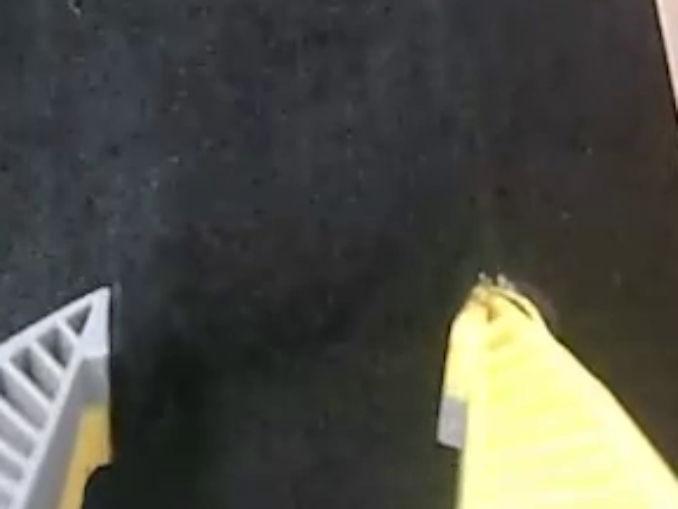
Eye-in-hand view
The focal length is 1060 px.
camera to the point at (611,43) distance pls
Answer in a sentence. -> By my estimate, the point at (611,43) is 14.1 centimeters from the camera.
The point at (134,383) is how far from the camera? Answer in a sentence. -> The distance from the camera to the point at (134,383) is 13.4 centimeters.
Which is further off, the point at (324,50) or the point at (629,500)? Answer in a sentence. -> As for the point at (324,50) and the point at (629,500), the farther away is the point at (324,50).
